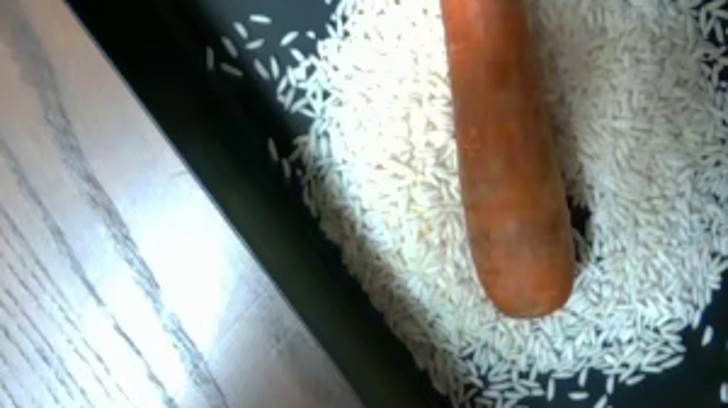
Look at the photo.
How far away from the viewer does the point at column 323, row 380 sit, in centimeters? I'd estimate 25.5 cm.
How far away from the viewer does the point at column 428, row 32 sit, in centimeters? I'd estimate 22.6 cm.
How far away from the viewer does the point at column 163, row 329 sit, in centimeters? I'd estimate 25.8 cm.
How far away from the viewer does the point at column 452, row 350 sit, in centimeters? I'd estimate 24.4 cm.
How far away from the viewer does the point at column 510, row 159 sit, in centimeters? I'd estimate 20.5 cm.
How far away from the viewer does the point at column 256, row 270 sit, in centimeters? I'd estimate 25.0 cm.
